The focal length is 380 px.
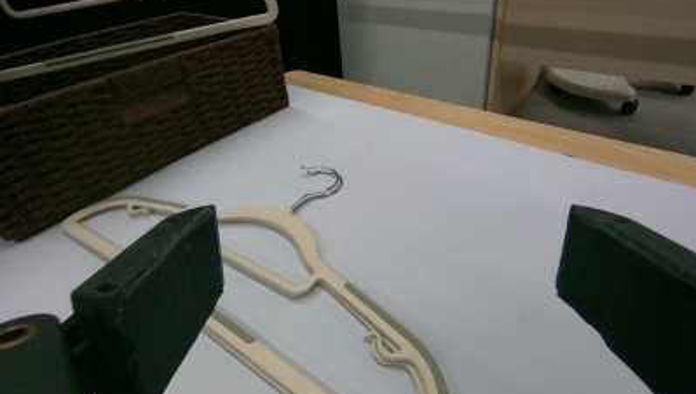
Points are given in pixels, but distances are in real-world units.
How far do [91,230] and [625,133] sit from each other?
5.874 feet

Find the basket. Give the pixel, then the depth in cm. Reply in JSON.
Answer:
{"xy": [117, 119], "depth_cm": 41.3}

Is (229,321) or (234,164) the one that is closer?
(229,321)

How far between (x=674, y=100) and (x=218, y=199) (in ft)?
6.785

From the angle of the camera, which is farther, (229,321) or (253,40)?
(253,40)

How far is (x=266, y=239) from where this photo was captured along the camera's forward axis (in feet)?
1.155

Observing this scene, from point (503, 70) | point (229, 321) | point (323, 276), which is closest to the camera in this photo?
point (229, 321)

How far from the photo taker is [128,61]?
627mm

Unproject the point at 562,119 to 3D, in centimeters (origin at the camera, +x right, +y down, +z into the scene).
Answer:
(93.9, -34.0, 163.2)

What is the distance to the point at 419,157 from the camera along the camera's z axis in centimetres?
43.1

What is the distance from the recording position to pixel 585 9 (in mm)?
1175

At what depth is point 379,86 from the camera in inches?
70.45

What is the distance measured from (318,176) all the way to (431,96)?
4.499ft

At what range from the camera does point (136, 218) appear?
400mm

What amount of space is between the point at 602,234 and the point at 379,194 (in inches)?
12.05

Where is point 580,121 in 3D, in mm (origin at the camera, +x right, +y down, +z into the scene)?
(1001, -327, 1607)

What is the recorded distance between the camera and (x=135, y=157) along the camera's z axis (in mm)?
441

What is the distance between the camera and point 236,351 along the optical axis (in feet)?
0.860
